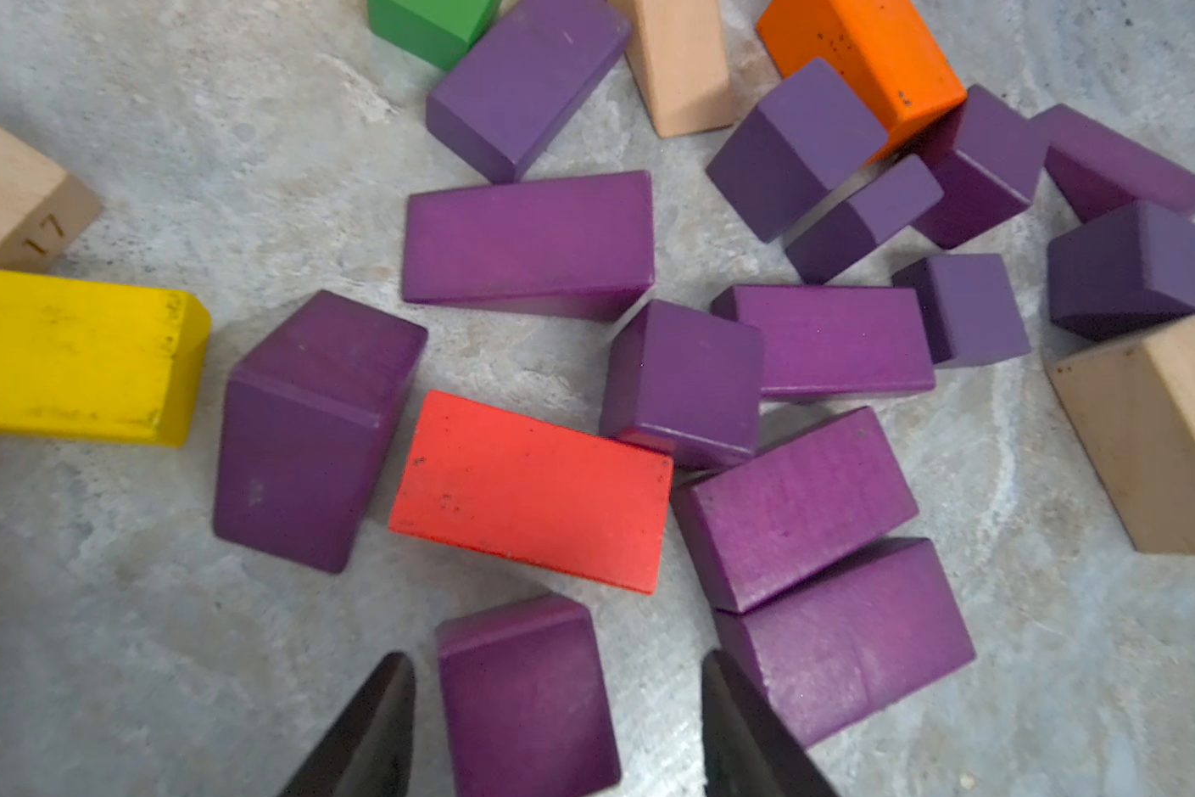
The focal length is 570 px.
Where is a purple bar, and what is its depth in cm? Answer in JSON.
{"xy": [547, 245], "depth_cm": 14.0}
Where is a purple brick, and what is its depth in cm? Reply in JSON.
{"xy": [321, 384], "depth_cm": 11.1}
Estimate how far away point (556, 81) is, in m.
0.16
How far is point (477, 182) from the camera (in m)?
0.16
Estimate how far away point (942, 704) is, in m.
0.15
